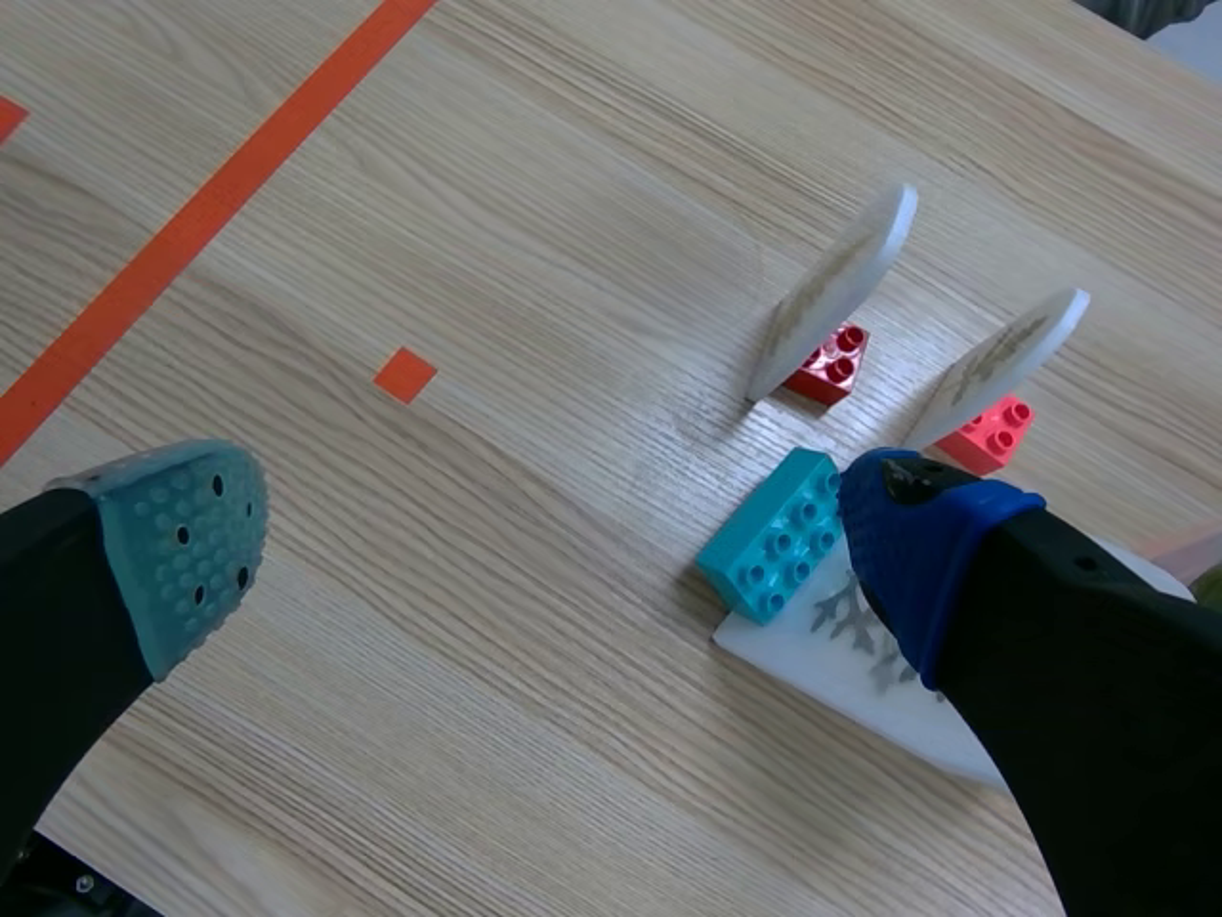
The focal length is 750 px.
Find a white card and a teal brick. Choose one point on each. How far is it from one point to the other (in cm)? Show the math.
White card: at (846, 276), depth ≈ 25.8 cm
Teal brick: at (770, 545), depth ≈ 28.2 cm
Difference in the image plane ≈ 9.8 cm
Depth difference = 28.2 - 25.8 = 2.4 cm
Distance = √(difference in the image plane² + depth difference²) = √(9.8² + 2.4²) = 10.1 cm
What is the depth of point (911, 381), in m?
0.35
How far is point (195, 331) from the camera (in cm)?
31.4
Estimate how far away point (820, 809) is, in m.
0.29
